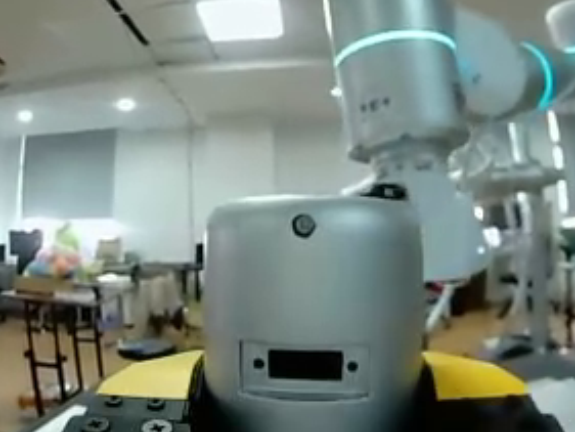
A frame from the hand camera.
The distance from the camera to the surface at <107, 105> is 4.37 metres.
The camera is separated from the surface at <381, 371> by 0.08 metres.
The camera's distance to the surface at <438, 224> comes out to 0.27 metres.
The distance from the camera to the surface at <46, 189> is 4.74 metres.
